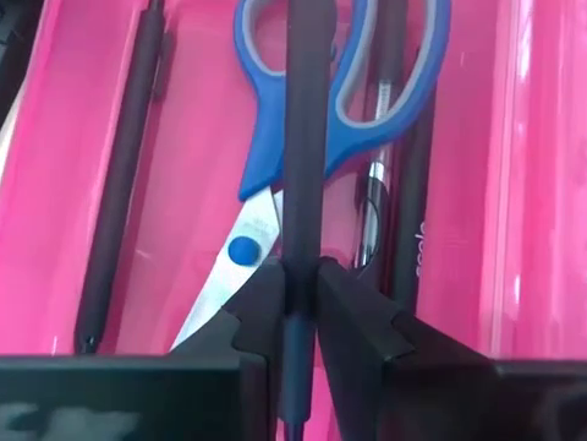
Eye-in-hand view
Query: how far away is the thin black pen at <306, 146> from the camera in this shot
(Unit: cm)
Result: About 9 centimetres from the camera.
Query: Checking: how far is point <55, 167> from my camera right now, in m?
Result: About 0.12 metres.
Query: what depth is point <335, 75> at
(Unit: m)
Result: It's about 0.13 metres away.
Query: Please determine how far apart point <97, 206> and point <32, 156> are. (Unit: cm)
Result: That's roughly 3 centimetres.
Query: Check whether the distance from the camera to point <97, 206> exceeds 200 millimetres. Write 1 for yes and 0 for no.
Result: 0
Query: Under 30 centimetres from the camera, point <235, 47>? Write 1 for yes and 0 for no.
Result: 1
